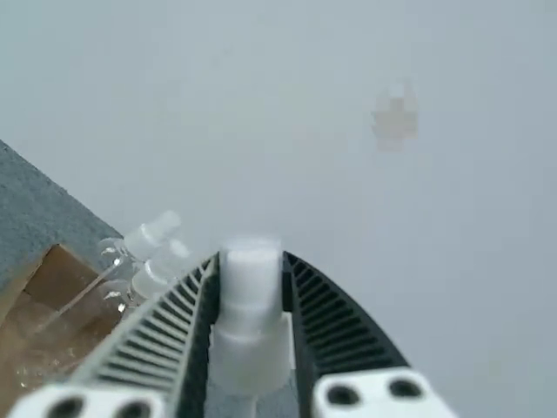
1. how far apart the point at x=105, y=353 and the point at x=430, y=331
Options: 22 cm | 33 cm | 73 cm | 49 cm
73 cm
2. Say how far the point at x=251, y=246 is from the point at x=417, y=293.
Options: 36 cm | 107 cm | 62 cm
62 cm
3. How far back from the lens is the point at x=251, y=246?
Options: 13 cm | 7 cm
13 cm
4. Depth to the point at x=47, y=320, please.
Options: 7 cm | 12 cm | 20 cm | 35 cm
35 cm
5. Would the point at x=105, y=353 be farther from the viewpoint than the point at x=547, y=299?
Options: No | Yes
No
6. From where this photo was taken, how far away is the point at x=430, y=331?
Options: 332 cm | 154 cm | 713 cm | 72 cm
72 cm
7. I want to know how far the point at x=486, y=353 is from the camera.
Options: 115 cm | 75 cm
75 cm
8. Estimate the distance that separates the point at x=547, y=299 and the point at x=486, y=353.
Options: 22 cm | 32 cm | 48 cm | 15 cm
15 cm
